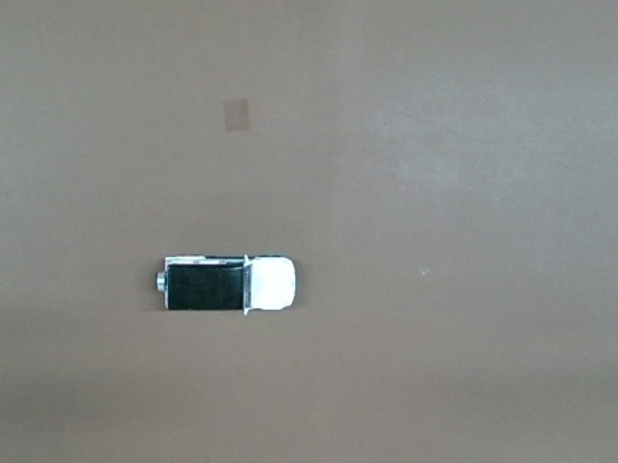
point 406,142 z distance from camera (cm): 58
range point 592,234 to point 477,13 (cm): 25
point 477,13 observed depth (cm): 58
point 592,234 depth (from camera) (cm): 61
